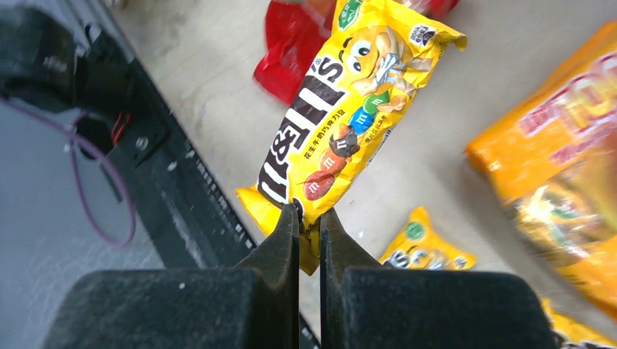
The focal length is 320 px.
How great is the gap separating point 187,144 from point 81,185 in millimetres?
184

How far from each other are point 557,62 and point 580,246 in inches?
6.03

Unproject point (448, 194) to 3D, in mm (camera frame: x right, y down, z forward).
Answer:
(117, 13, 276)

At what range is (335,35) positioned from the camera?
5.61 inches

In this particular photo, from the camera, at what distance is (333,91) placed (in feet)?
0.45

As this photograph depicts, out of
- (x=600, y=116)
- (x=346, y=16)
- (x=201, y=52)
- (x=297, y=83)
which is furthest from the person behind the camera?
(x=201, y=52)

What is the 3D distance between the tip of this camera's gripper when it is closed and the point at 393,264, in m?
0.15

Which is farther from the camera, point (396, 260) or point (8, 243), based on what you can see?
point (8, 243)

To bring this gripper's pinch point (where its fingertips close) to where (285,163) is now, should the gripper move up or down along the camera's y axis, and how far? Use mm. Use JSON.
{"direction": "up", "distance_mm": 23}

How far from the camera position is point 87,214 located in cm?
42.2

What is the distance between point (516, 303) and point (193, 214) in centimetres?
37.3

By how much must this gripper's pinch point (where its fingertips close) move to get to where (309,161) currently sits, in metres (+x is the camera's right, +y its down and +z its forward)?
(0.000, -0.023, -0.016)

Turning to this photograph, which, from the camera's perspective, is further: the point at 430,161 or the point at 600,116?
the point at 430,161

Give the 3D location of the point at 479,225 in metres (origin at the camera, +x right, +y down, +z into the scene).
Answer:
(0.139, 0.038, 0.266)

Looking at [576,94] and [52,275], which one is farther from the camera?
[52,275]

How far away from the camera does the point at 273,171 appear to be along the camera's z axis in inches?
5.81

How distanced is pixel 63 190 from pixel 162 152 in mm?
186

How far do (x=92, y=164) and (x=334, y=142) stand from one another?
1.420 ft

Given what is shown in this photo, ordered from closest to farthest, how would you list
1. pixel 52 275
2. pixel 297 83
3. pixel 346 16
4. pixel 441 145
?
1. pixel 346 16
2. pixel 441 145
3. pixel 297 83
4. pixel 52 275

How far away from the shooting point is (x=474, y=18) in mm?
278

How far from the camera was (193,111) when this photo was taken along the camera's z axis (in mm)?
383

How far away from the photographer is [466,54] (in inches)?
10.95

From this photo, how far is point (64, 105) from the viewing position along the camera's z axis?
33.0cm

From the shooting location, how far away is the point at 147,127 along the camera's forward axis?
39.5 cm

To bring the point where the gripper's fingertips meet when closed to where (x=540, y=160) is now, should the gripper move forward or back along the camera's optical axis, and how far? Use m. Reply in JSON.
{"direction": "forward", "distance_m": 0.047}

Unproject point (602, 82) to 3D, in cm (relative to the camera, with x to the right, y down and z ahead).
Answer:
(17.2, -5.8, 18.6)

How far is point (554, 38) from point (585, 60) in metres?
0.07
